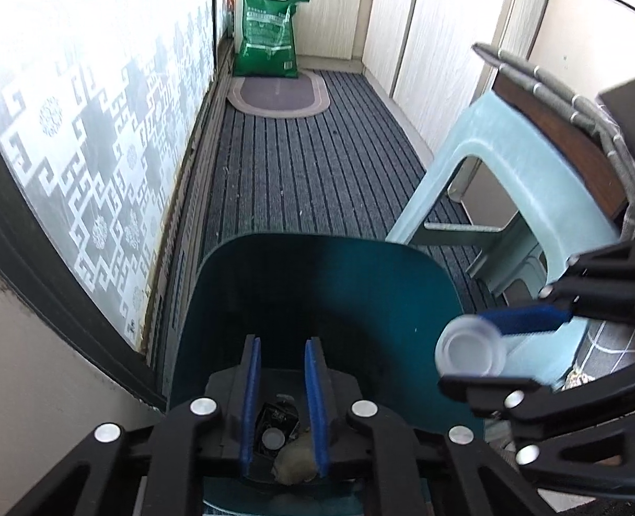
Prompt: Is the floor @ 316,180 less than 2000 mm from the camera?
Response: yes

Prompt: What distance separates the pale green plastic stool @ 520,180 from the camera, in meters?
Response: 0.223 m from the camera.

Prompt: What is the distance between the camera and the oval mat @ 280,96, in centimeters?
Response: It's 105.7 cm away.

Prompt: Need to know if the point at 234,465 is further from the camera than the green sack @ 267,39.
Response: no

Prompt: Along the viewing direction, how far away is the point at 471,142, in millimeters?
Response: Approximately 278 mm.

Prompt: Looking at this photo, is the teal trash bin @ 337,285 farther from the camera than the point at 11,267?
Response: yes

